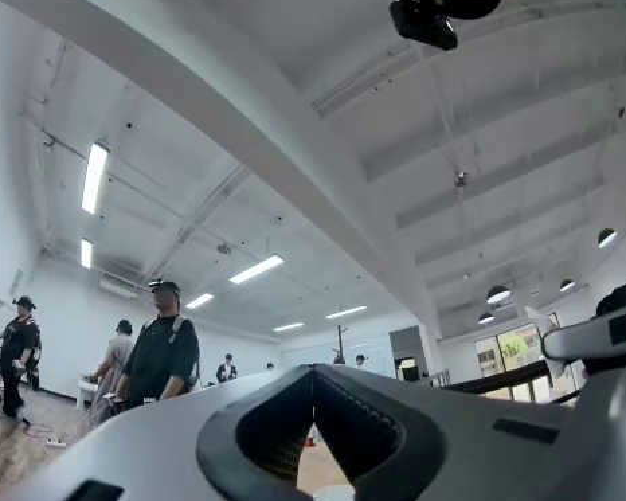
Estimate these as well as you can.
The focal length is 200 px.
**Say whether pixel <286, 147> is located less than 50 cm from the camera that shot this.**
no

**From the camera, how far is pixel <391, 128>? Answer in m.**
~2.352 m

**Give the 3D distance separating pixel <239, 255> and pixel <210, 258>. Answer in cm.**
~71.4 cm

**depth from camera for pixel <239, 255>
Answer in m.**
~4.287 m

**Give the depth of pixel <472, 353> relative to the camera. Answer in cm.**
~507.0 cm

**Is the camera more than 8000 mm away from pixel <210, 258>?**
no

